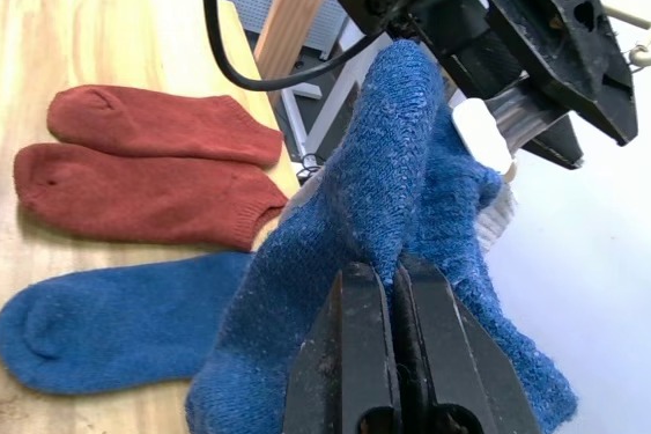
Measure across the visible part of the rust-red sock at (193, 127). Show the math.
Real size: about 19.6 cm
Edges: (47, 114), (281, 135)
Apparent size = sqrt((281 - 47)^2 + (135 - 114)^2) = 235 px
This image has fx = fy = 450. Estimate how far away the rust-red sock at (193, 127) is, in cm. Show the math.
Distance from the camera = focal length * real size / apparent size = 450 * 19.6 / 235 = 37.5 cm
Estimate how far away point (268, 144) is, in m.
0.431
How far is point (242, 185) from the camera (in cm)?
38.7
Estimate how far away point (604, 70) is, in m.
0.121
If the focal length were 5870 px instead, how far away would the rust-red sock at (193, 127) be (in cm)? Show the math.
Distance from the camera = focal length * real size / apparent size = 5870 * 19.6 / 235 = 489.6 cm
